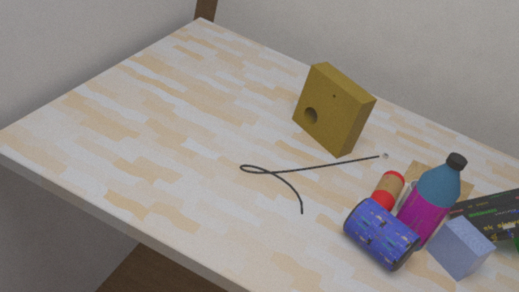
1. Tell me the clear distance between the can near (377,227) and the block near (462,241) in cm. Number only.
5.2
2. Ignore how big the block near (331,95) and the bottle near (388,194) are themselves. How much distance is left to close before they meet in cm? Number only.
9.2
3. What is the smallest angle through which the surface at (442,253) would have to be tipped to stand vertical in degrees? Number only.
0
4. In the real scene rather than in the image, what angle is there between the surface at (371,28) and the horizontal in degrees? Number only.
90
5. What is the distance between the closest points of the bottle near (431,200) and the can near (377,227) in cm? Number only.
0.9
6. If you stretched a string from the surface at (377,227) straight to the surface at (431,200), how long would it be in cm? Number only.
9.7
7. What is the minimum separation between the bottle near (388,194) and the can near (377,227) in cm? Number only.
0.5
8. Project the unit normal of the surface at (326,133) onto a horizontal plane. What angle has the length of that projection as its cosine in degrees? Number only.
0
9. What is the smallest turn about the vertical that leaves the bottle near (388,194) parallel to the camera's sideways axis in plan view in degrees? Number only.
60
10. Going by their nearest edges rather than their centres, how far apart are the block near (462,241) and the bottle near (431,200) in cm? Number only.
0.5
